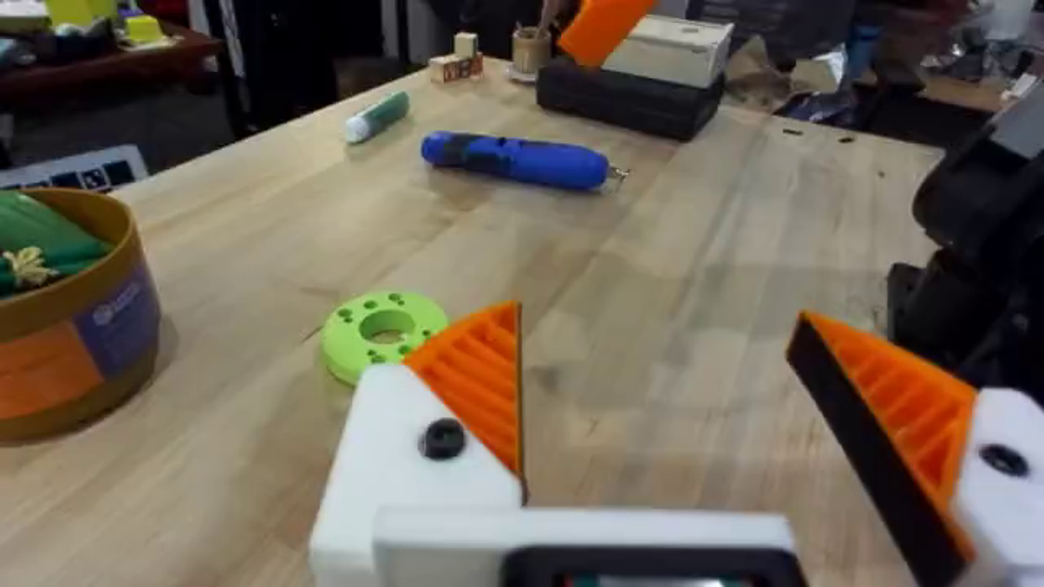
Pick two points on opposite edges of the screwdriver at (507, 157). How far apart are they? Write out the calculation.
Physical size ≈ 23.1 cm
Edge pixels: (423, 145), (625, 174)
Size in pixels = sqrt((625 - 423)^2 + (174 - 145)^2) = 204 px
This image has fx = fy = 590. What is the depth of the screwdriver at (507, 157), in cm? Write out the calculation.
Depth = focal length * physical size / size in pixels = 590 * 23.1 / 204 = 66.8 cm
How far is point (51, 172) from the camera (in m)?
1.286
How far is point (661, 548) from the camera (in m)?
0.099
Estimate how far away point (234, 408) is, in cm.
37.1
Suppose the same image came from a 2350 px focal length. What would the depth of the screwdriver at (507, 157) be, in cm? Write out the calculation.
Depth = focal length * physical size / size in pixels = 2350 * 23.1 / 204 = 266.1 cm
